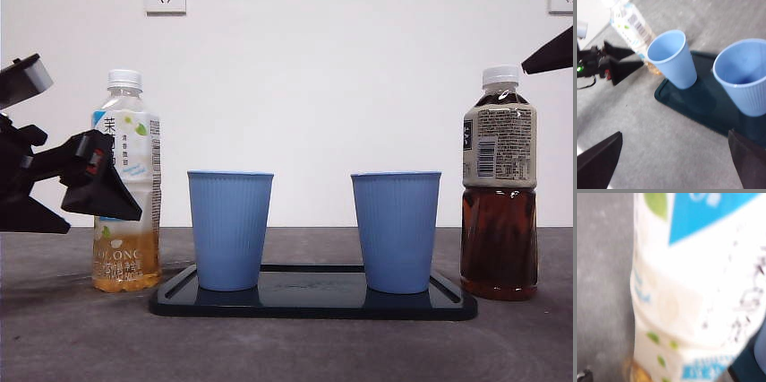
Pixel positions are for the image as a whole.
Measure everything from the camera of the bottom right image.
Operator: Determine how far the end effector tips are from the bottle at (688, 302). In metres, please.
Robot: Approximately 0.057 m
